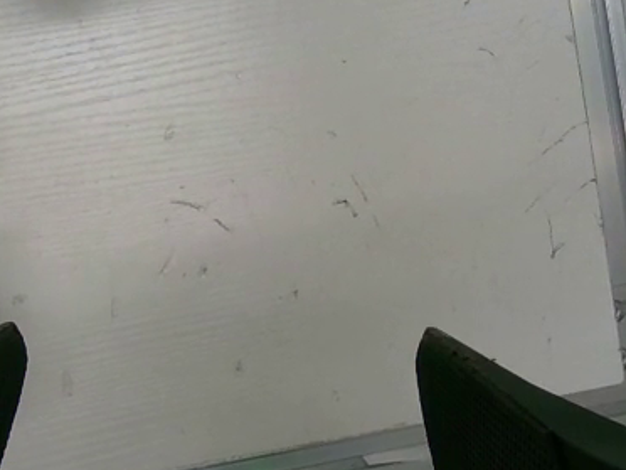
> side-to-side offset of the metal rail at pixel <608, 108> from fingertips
Right by 21.8 cm
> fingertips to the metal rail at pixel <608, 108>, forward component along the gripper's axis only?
Around 23.6 cm
